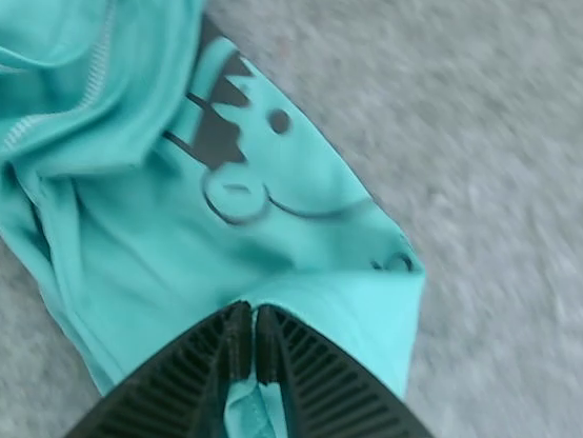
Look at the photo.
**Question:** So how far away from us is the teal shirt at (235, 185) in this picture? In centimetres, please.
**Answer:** About 18.5 centimetres

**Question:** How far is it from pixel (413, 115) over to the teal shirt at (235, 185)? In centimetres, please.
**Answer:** About 8.6 centimetres

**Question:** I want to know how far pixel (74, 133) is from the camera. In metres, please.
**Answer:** About 0.180 metres

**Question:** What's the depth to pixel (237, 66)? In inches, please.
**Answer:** About 7.5 inches

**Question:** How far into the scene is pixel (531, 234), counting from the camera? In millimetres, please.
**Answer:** About 204 millimetres

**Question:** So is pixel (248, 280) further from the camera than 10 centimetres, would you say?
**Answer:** Yes

